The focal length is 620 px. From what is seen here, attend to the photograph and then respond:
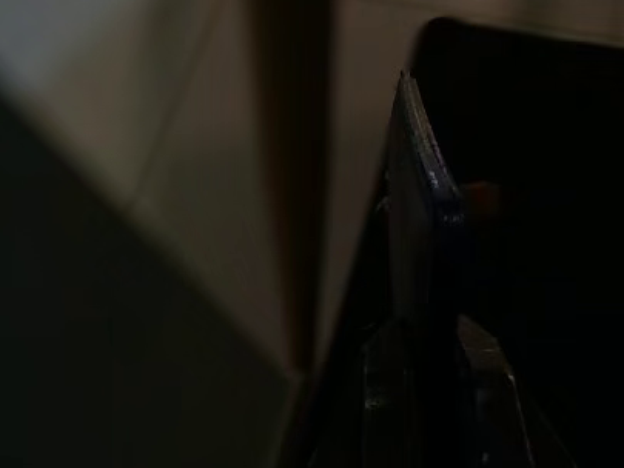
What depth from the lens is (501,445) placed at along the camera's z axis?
7.2 cm

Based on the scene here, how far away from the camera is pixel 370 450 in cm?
7.6

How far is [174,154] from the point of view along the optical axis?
2.666 ft

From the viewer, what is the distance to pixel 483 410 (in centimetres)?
7.5

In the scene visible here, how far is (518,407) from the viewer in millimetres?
76

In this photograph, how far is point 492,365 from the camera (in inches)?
3.06

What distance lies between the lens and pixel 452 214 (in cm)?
7.4
